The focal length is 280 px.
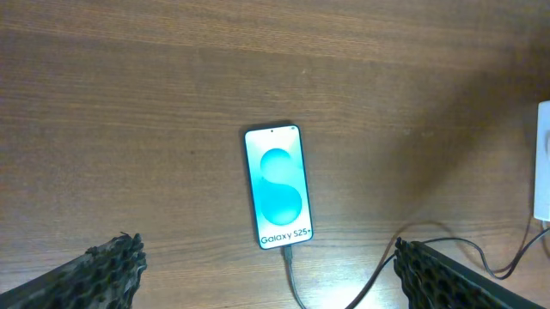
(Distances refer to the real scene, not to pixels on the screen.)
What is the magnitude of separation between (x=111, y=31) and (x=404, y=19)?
1.321ft

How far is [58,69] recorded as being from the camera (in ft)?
1.029

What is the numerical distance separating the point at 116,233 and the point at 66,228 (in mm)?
53

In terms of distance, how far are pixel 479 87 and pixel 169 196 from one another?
1.651 feet

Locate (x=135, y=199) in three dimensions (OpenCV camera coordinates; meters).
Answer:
(-0.169, 0.054, 0.335)

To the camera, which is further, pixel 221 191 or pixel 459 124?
pixel 459 124

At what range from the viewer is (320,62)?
387 millimetres

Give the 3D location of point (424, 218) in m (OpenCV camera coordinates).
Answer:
(0.232, 0.099, 0.432)

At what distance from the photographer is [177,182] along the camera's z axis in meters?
0.346

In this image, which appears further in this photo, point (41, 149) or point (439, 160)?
point (439, 160)

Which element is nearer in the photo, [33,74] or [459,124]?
[33,74]

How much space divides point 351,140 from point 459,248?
0.262 metres

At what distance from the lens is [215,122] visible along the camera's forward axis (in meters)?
0.355

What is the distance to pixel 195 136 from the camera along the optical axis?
350 mm

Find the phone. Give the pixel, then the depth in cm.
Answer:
(278, 186), 36.7 cm

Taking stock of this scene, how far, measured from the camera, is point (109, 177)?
32.8 centimetres

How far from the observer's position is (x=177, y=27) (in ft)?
1.124

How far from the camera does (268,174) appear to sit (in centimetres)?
36.3
